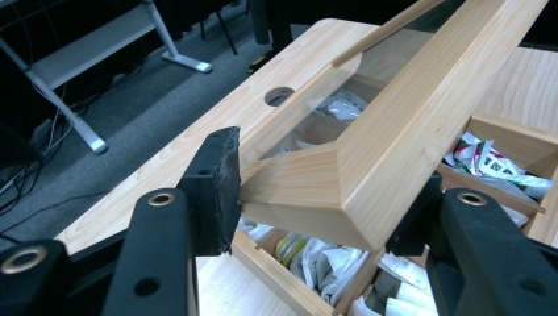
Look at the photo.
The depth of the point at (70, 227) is 358 millimetres.
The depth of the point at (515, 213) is 202 millimetres.
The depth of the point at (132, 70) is 2029 millimetres.
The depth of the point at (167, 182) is 376 millimetres.
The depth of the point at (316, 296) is 182 millimetres.
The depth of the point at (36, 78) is 1435 millimetres.
